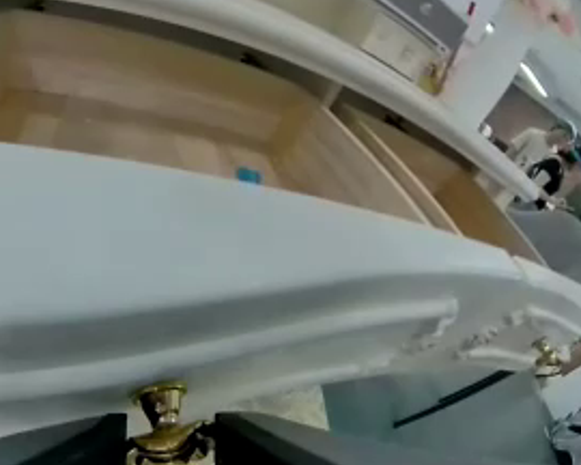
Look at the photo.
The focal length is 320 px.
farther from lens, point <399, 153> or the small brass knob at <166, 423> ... point <399, 153>
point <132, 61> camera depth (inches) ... 10.3
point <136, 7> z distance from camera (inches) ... 7.1
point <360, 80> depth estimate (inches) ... 12.3
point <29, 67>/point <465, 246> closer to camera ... point <465, 246>
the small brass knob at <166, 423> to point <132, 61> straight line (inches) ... 11.9
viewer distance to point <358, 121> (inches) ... 13.9
